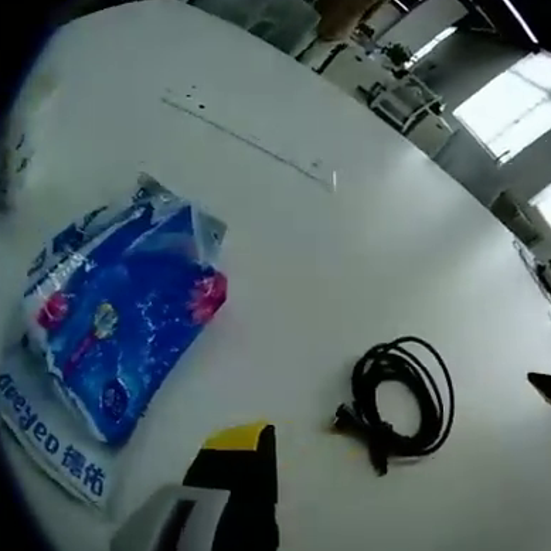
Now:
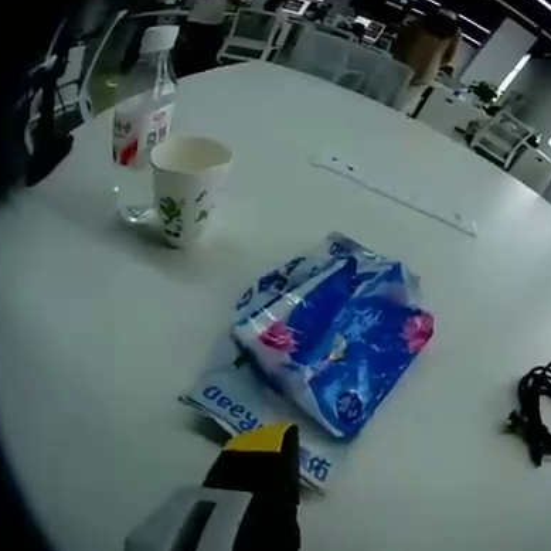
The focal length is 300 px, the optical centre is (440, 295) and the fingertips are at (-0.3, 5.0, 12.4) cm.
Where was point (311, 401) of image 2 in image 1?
[71, 392]
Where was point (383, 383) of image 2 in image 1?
[158, 368]
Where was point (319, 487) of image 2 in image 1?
[97, 504]
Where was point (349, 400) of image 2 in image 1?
[113, 391]
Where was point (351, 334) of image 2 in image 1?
[125, 304]
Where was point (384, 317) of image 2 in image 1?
[166, 280]
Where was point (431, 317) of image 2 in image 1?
[224, 279]
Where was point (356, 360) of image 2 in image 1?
[127, 338]
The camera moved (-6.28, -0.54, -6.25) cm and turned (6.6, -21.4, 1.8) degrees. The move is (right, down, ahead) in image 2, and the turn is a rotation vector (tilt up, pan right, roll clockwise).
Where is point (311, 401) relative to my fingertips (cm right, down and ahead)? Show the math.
In image 1: (71, 392)
Lens distortion: too large to triangulate
Depth by eye ≈ 15.7 cm
Right of the camera ≈ -7.6 cm
Down from the camera ≈ 6.2 cm
Offset = (right, down, depth) - fingertips = (-7.6, 6.2, 15.7) - (-0.3, 5.0, 12.4) = (-7.3, 1.2, 3.3) cm
Between the fingers? no
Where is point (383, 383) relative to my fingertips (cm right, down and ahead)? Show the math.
In image 1: (158, 368)
Lens distortion: too large to triangulate
Depth by eye ≈ 20.7 cm
Right of the camera ≈ -4.1 cm
Down from the camera ≈ 6.3 cm
Offset = (right, down, depth) - fingertips = (-4.1, 6.3, 20.7) - (-0.3, 5.0, 12.4) = (-3.8, 1.3, 8.3) cm
Between the fingers? no
